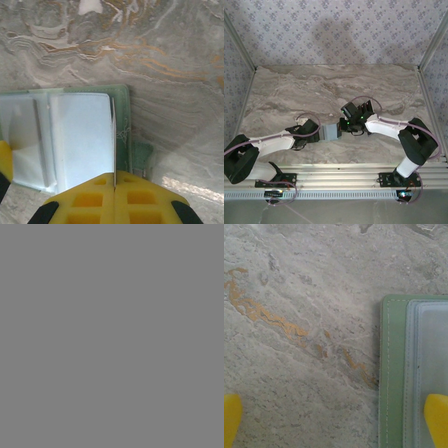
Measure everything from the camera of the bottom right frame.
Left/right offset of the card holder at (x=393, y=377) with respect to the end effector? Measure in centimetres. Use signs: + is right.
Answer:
+3.3
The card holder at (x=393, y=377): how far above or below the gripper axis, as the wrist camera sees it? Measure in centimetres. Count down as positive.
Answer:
-0.9
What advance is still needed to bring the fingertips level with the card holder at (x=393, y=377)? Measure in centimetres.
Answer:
1.1
